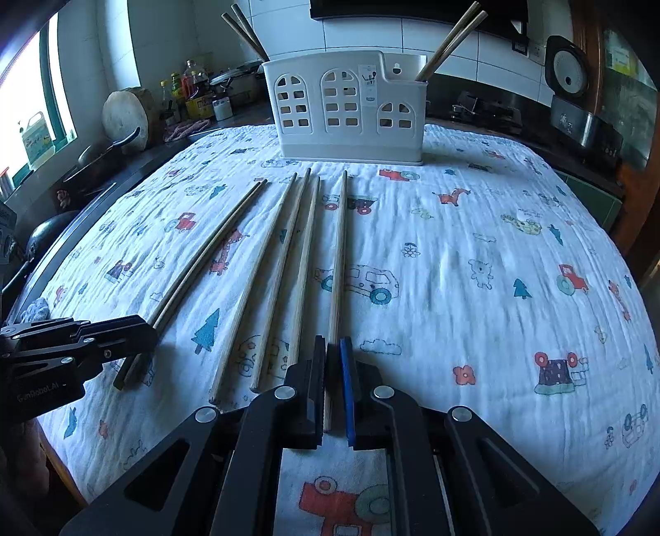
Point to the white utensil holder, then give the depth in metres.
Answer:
(347, 109), 0.245 metres

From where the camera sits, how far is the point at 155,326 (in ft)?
0.481

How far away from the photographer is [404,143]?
0.863 feet

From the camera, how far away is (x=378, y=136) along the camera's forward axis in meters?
0.263

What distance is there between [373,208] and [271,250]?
0.096m

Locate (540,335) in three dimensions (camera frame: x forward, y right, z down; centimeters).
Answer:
(11.9, 13.6, 3.5)

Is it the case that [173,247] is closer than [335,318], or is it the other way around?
[335,318]

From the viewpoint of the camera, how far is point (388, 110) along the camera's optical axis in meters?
0.236

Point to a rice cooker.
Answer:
[565, 83]

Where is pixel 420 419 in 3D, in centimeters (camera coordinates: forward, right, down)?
(6.3, 2.7, 4.1)

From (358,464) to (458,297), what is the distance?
114 mm

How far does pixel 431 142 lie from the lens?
34.2 centimetres

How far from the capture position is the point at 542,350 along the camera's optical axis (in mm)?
112

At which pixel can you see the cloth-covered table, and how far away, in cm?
(495, 231), 18.6 cm

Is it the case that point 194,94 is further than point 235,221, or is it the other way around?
point 194,94

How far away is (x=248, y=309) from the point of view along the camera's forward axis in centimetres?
15.5

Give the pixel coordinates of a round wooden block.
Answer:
(124, 120)

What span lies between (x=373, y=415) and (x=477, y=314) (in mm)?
103

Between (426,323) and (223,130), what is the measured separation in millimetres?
642

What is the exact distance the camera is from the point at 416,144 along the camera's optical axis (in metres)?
0.261

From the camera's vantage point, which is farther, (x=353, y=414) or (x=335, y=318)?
(x=335, y=318)
